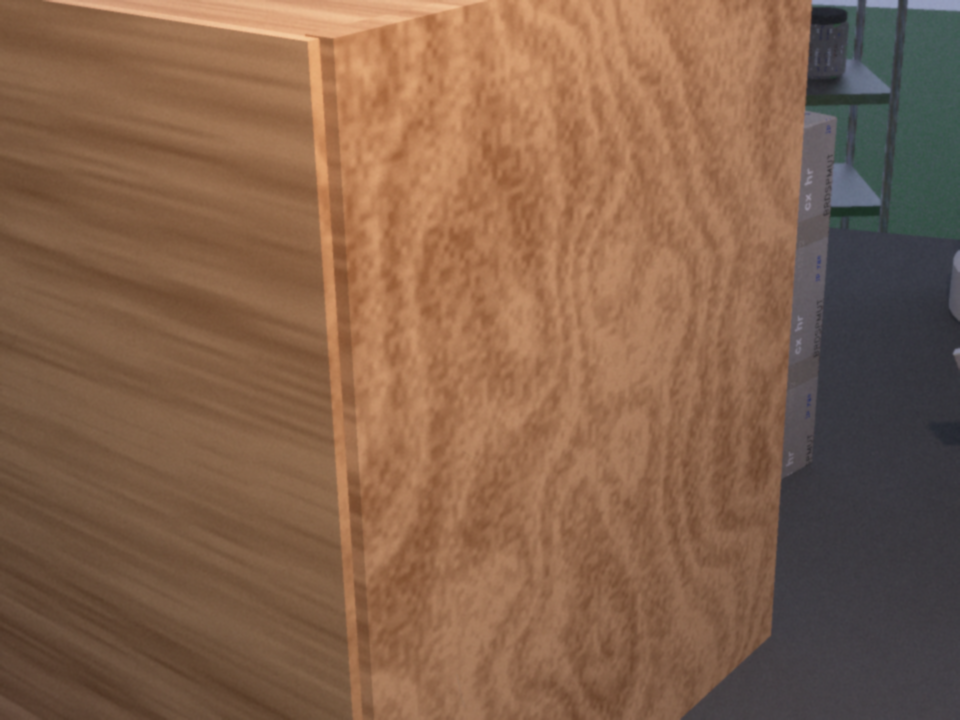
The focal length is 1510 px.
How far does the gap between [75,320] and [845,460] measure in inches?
16.64

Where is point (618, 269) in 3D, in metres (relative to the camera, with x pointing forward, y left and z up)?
(0.436, -0.040, 0.026)

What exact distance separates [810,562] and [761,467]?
0.110 meters

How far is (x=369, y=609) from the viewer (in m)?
0.381

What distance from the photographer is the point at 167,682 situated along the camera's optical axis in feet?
1.464

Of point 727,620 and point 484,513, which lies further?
point 727,620

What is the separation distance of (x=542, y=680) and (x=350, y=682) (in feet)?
0.286

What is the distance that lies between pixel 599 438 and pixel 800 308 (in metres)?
0.253

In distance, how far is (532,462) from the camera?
42.4 centimetres

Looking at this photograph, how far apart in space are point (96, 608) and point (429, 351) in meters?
0.154

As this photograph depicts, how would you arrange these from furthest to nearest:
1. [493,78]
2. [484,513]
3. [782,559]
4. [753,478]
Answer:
[782,559] → [753,478] → [484,513] → [493,78]

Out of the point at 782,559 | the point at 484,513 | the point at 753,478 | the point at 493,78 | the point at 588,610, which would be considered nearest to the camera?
the point at 493,78

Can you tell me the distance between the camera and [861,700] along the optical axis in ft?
1.799

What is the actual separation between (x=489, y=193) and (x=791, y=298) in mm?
187

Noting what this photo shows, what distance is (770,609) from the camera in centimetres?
58.1

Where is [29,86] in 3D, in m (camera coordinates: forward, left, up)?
(0.393, 0.117, 0.071)

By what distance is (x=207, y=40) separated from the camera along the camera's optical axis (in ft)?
1.127

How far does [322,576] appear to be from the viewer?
0.382m

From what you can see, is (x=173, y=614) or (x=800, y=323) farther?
(x=800, y=323)

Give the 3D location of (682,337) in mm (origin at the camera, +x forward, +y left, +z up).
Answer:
(476, -64, 7)

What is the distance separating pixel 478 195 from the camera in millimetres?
376

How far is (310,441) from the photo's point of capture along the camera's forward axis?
36.7 cm
